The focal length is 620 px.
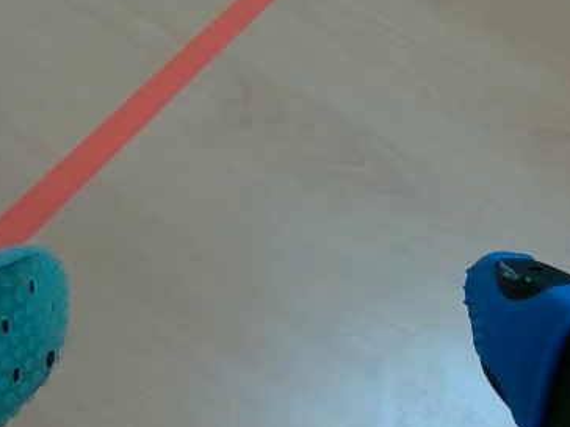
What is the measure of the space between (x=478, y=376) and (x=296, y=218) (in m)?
0.130

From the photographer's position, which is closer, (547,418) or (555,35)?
(547,418)

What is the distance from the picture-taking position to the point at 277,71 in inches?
16.10

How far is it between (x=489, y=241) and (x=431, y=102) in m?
0.110

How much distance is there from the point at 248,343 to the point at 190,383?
0.034 meters

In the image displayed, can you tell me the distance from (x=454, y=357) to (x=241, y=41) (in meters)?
0.247

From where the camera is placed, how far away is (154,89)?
385 millimetres

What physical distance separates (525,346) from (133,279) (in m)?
0.242

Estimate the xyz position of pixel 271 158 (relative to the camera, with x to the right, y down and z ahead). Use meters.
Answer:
(-0.007, -0.032, 0.368)

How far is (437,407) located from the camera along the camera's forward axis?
295 mm

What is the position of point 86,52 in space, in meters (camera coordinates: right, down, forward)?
(-0.122, -0.099, 0.394)

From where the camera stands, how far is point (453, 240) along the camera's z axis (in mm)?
353

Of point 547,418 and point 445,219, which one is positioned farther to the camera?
point 445,219

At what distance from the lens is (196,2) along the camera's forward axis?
434 millimetres

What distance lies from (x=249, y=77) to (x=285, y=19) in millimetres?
64

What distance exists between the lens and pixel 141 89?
38.3 cm

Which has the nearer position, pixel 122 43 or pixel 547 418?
pixel 547 418

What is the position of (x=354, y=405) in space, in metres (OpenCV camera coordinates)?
(0.034, 0.094, 0.291)

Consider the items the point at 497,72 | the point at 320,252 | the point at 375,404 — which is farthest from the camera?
the point at 497,72

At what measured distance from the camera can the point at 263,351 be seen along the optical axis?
30.1 cm

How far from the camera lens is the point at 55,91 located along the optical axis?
373 mm

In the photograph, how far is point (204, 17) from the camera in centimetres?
42.6

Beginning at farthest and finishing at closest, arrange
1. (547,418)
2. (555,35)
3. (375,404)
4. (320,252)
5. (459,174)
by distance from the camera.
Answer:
(555,35), (459,174), (320,252), (375,404), (547,418)
